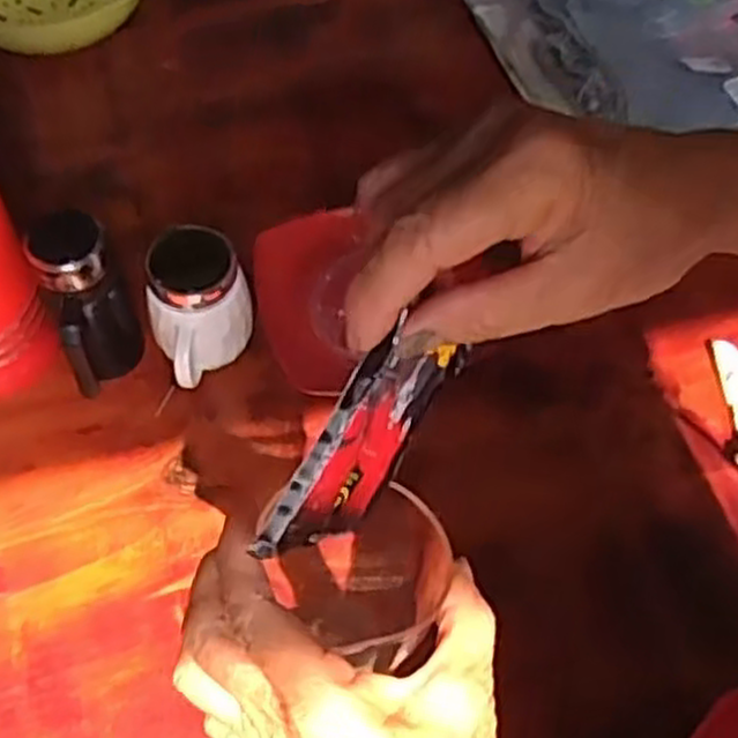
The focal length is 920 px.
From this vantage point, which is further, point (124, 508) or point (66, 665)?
point (124, 508)

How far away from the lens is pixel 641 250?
28.3cm

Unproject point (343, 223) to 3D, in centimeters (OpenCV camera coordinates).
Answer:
(-2.5, -12.9, 85.8)

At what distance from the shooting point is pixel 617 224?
0.276m

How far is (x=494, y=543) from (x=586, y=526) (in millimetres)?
81

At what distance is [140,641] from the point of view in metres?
0.697

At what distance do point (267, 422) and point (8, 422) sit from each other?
233 mm

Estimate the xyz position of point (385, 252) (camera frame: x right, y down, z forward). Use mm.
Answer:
(4, -32, 269)

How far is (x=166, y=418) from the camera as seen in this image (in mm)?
795

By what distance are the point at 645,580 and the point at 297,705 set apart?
1.715 feet

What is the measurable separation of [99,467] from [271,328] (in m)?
0.194

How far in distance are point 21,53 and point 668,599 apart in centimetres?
85.9

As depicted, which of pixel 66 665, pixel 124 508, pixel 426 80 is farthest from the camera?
pixel 426 80

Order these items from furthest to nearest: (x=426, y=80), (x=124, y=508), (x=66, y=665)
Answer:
(x=426, y=80), (x=124, y=508), (x=66, y=665)

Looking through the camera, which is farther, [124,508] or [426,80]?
[426,80]

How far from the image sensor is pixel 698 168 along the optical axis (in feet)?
0.943

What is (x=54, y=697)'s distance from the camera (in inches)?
26.20

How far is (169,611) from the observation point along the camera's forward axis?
0.709 metres

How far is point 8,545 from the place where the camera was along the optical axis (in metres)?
0.730

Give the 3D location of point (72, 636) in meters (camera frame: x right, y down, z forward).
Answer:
(-0.236, 0.213, 0.693)

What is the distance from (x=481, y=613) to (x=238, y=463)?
48.6 centimetres

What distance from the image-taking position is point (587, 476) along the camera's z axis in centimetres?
78.4
